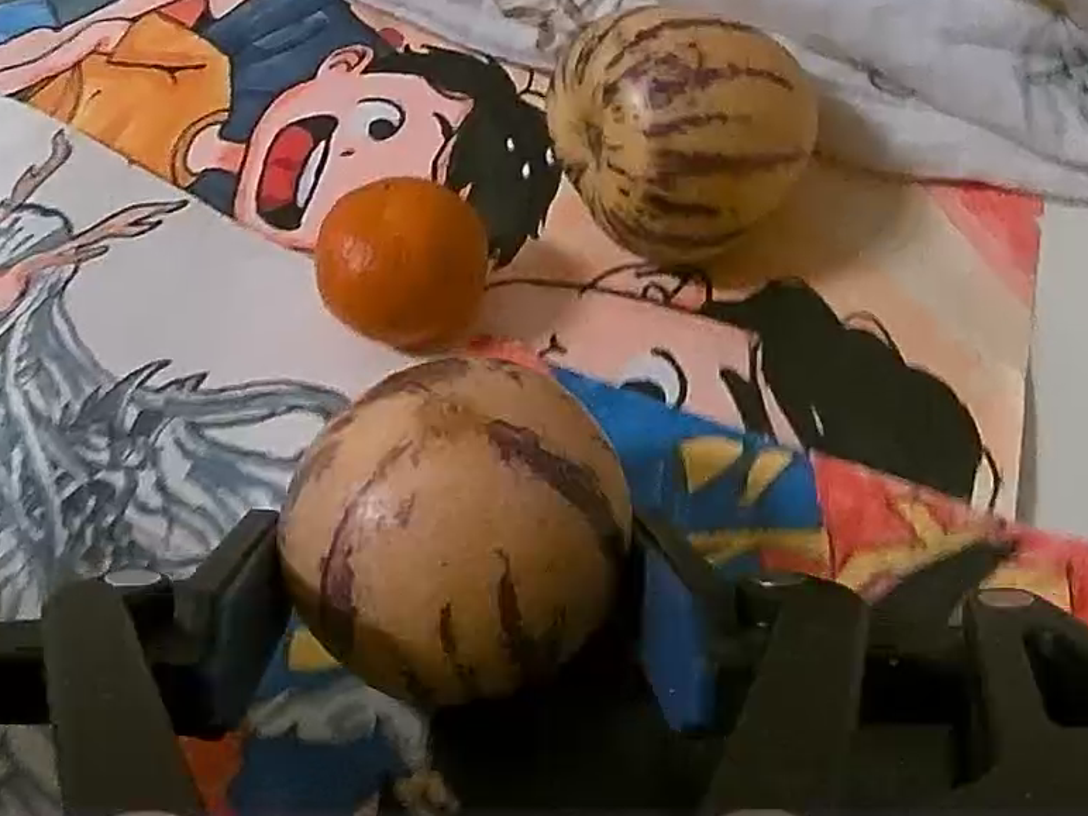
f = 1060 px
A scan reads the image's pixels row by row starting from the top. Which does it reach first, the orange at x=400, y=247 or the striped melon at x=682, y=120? The striped melon
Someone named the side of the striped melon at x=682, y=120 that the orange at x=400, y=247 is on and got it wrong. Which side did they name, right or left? Right
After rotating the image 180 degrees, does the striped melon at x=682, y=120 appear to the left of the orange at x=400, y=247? Yes
